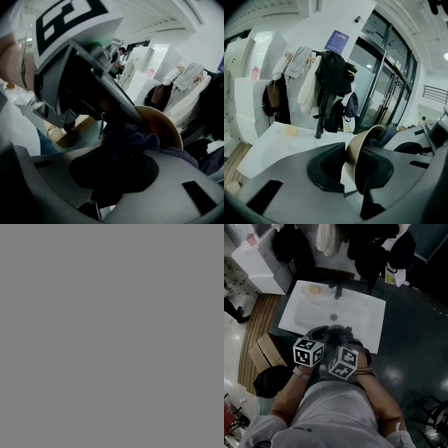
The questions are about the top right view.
From where this photo was taken, how far away is the cloth at (386, 133)? (Unit: m) Answer in JSON.

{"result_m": 0.10}

Which of point (347, 54) and point (376, 66) is the camera farther from? Answer in JSON.

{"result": "point (376, 66)"}

Tell me the distance from the viewpoint to point (385, 55). (Unit: m) Answer in JSON.

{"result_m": 1.17}

